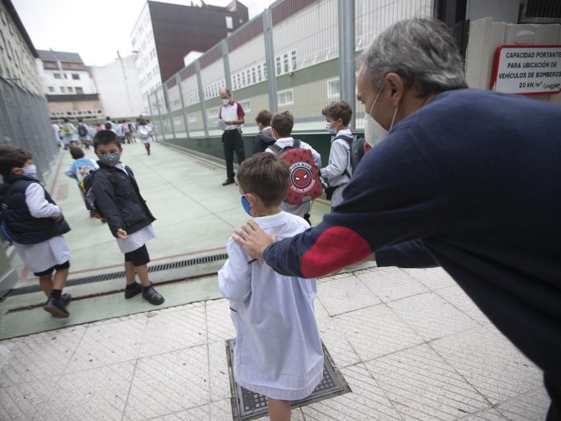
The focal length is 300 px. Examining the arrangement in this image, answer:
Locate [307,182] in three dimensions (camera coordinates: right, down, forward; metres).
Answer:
(0.25, -0.27, 2.85)

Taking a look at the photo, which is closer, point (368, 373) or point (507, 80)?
point (368, 373)

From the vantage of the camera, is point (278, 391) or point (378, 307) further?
point (378, 307)

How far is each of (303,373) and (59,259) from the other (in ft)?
8.64

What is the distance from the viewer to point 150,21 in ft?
118

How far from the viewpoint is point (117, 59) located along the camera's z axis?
163ft

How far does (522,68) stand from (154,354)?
4468mm

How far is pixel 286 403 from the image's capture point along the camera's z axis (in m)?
1.57

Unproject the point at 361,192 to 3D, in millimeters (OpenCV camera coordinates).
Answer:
(240, -54, 895)

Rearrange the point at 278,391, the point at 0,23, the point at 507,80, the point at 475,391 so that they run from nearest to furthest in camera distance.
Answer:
the point at 278,391
the point at 475,391
the point at 507,80
the point at 0,23

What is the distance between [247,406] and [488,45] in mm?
3808

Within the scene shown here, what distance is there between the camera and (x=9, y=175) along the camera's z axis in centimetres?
257

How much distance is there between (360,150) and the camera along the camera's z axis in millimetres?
3021

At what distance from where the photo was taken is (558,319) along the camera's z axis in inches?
29.8

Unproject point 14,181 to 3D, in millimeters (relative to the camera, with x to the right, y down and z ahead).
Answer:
(-2361, -258, 2569)

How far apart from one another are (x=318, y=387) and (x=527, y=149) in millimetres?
1801

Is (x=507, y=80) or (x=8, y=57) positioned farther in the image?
(x=8, y=57)

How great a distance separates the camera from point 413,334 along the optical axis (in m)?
2.34

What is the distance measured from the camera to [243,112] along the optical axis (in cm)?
681

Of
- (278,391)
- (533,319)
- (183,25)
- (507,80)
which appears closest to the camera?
(533,319)

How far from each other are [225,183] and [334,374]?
5788 millimetres

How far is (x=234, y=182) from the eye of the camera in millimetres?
7297

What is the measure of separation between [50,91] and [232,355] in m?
65.0
